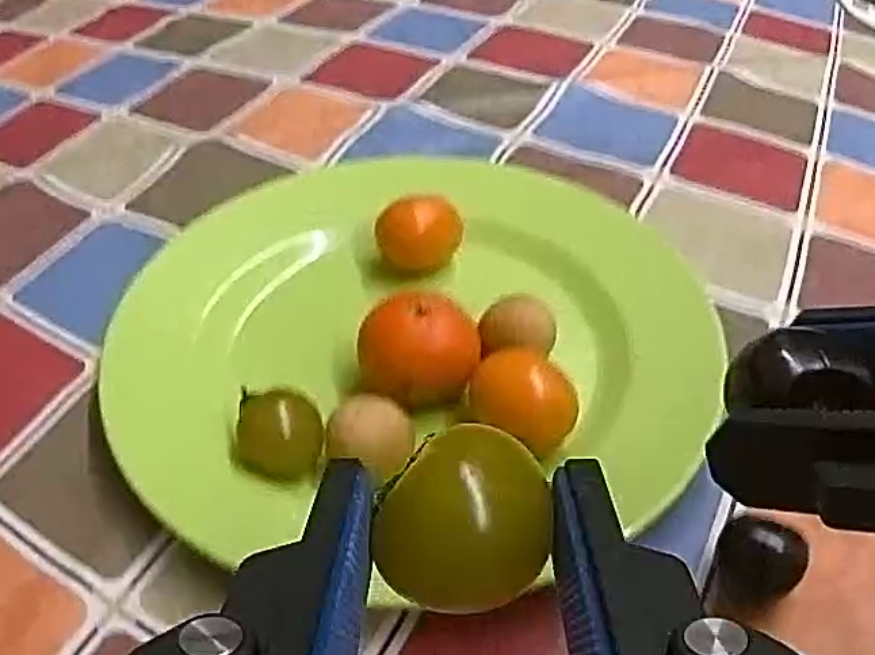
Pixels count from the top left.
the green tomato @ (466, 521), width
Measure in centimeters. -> 2.4 centimeters
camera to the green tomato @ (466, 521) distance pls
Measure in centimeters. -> 11.0 centimeters
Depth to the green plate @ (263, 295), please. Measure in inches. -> 12.7 inches
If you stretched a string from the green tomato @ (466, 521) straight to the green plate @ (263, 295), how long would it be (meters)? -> 0.229 meters
